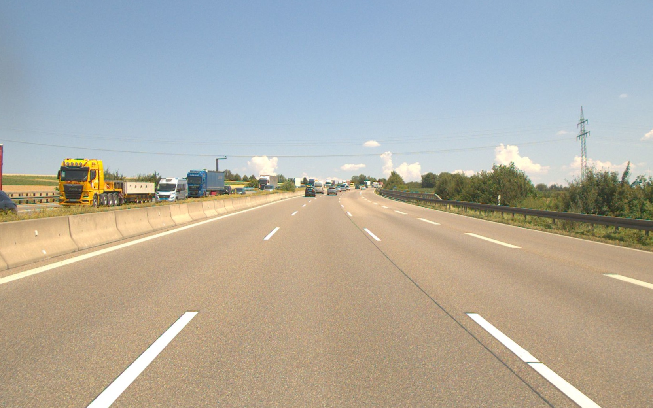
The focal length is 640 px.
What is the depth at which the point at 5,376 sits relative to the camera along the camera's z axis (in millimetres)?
5282

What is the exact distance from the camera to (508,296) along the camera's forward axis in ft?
31.4

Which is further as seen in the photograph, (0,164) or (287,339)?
(0,164)

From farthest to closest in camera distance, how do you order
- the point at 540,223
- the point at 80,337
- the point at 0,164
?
the point at 0,164 > the point at 540,223 > the point at 80,337

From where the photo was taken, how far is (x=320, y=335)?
6.99 m

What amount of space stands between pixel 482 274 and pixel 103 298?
6.88 metres

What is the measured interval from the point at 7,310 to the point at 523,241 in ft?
52.3

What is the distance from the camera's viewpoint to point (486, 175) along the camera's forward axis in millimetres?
53947

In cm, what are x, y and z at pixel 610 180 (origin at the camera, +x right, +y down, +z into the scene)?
(1487, -116, 3337)

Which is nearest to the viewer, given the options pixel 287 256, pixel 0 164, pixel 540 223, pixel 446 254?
pixel 287 256

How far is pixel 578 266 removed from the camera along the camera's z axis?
44.4 ft

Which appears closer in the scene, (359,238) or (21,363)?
(21,363)

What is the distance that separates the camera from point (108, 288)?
998 centimetres

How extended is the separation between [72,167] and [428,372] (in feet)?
165

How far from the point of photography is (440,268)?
13.0 m

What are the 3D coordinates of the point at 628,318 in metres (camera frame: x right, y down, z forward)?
(3.80, 1.37, 8.03)

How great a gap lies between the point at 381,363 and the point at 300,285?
4.77m

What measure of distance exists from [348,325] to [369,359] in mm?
1485

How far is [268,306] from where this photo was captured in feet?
28.0

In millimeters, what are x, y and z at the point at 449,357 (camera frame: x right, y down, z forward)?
(1149, 1370, 5986)

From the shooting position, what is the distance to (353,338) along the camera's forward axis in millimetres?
6770

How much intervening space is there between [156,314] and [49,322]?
1197 mm

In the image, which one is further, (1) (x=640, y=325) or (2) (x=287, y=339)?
(1) (x=640, y=325)
